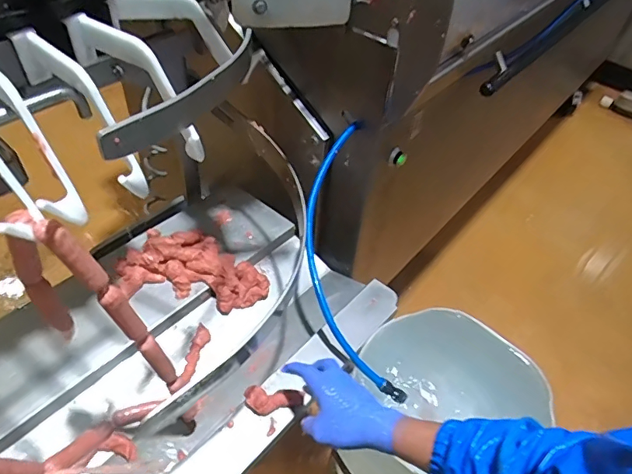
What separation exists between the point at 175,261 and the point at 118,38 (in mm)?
454

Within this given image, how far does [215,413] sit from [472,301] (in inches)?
51.19

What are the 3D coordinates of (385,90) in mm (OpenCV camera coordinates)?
(118, -247, 805)

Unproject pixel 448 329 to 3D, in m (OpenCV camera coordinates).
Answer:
(0.233, 0.164, 0.840)

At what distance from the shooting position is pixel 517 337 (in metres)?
1.797

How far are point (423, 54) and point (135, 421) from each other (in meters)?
0.704

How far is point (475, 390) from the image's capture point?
827 mm

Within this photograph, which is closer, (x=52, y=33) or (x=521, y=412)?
(x=52, y=33)

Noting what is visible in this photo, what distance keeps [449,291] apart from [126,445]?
137.0 centimetres

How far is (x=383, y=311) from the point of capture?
0.837 m

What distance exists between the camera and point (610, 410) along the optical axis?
1.735 metres

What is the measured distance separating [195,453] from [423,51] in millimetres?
659

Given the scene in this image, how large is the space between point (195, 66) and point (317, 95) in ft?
0.741

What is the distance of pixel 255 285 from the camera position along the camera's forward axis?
2.909ft

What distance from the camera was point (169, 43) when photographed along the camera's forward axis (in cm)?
81.8

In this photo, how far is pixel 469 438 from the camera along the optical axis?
18.29 inches

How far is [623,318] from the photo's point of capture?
172.3 centimetres

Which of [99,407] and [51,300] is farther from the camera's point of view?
[99,407]

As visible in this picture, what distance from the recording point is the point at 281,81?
92.8 cm

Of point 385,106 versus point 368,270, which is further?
point 368,270

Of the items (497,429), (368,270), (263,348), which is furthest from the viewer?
(368,270)

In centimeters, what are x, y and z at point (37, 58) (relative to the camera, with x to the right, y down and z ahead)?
(-27.0, -17.3, 47.2)

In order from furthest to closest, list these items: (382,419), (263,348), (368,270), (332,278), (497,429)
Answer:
1. (368,270)
2. (332,278)
3. (263,348)
4. (382,419)
5. (497,429)
